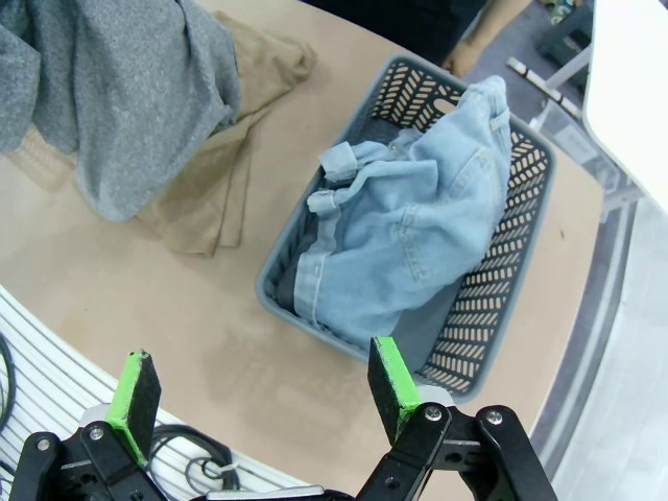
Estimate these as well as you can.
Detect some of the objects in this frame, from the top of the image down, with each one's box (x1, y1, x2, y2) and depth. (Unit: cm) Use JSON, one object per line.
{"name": "tan cloth garment", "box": [138, 11, 316, 256], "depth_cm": 41.8}
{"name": "gray plastic basket", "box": [257, 55, 555, 403], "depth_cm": 40.1}
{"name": "light blue denim jacket", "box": [294, 77, 511, 348], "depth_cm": 32.0}
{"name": "tan cloth garment", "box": [6, 124, 76, 192], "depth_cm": 40.8}

